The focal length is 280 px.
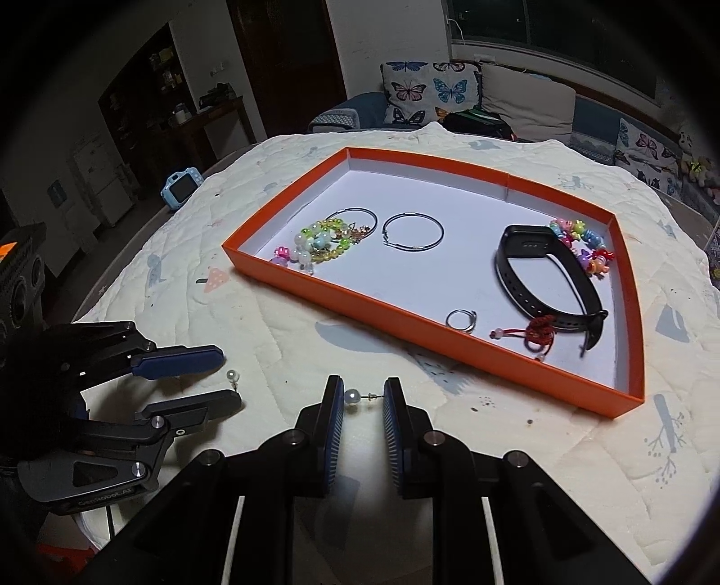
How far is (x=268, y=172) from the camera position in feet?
1.17

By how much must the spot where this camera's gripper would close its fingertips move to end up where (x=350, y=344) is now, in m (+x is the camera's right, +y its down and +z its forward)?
(-0.008, -0.017, 0.031)

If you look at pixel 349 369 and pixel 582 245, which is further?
pixel 582 245

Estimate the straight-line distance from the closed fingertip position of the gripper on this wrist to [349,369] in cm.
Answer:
2.3

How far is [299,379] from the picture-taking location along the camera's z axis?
0.15m

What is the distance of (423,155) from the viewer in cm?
24.8

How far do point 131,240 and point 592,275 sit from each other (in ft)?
2.16

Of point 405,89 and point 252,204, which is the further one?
point 405,89

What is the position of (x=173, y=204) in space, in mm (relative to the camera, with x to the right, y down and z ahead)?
(-328, -185, 375)

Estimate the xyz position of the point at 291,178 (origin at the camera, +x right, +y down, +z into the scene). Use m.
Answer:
(-0.090, -0.171, 0.320)

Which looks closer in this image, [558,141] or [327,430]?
[327,430]

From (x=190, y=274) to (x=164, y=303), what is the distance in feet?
0.13

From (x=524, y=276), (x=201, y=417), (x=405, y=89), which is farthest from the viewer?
(x=405, y=89)

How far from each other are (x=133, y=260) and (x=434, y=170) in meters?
0.41

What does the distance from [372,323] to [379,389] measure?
0.04m

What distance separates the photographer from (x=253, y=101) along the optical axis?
184.6 centimetres

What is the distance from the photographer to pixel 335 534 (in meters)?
0.10

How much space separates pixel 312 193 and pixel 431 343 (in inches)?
8.01

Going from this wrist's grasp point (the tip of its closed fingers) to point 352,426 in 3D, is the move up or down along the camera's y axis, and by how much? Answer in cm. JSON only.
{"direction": "down", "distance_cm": 2.2}

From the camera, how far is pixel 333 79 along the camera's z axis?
156.7 cm

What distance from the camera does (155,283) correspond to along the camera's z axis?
24.0 centimetres

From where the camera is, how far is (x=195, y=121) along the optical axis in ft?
4.93

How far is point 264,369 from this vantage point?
15.9 cm

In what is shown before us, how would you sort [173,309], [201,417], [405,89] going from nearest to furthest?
[201,417]
[173,309]
[405,89]

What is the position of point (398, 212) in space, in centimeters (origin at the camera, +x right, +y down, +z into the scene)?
(3.3, -8.8, 23.3)

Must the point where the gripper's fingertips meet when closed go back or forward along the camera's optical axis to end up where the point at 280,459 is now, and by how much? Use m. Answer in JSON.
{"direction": "back", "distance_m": 0.060}

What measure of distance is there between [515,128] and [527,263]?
163.9 centimetres
